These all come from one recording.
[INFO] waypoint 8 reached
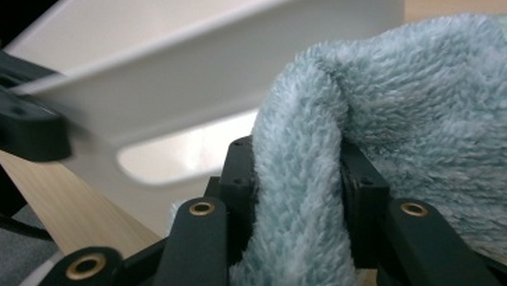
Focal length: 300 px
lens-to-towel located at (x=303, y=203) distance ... 7.3cm.
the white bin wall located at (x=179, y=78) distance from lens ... 10.1cm.
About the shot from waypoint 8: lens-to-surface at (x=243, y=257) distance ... 7.6cm.
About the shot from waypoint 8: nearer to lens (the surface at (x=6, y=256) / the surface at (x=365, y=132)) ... The surface at (x=365, y=132).
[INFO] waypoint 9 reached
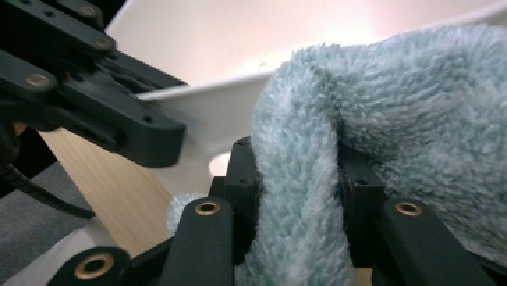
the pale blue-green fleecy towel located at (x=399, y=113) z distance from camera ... 7.6cm.
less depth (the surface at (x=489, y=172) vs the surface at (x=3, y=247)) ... The surface at (x=489, y=172).
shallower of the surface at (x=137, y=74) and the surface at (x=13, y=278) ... The surface at (x=137, y=74).
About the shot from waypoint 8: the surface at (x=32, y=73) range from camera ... 10.8cm.
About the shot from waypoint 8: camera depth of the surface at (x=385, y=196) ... 7.1cm.
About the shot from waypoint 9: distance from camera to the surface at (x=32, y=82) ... 9.7cm.
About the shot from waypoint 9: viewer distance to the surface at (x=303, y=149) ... 7.6cm.
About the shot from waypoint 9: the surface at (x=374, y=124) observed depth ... 8.0cm.
